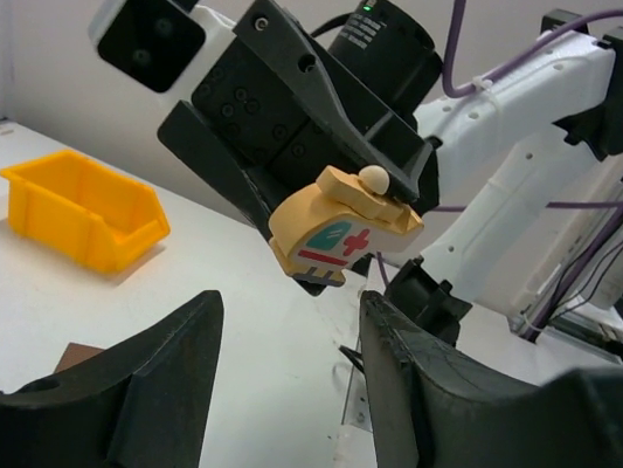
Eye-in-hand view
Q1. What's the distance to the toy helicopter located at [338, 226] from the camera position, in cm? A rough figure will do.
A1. ~15 cm

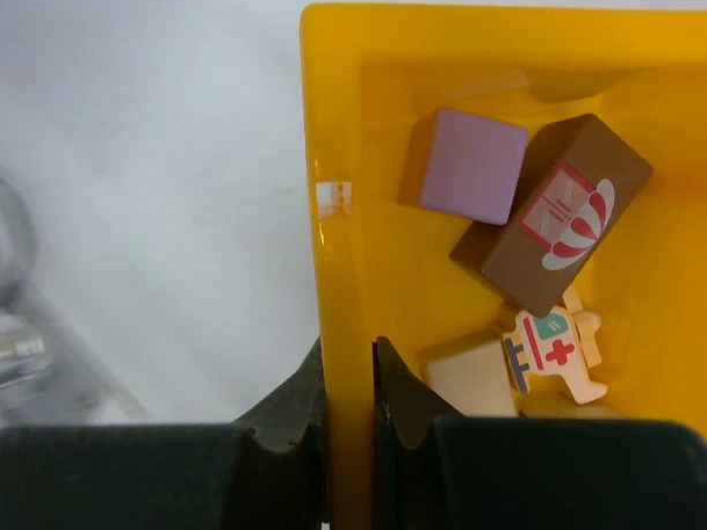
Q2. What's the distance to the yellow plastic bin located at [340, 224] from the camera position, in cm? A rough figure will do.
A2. ~10 cm

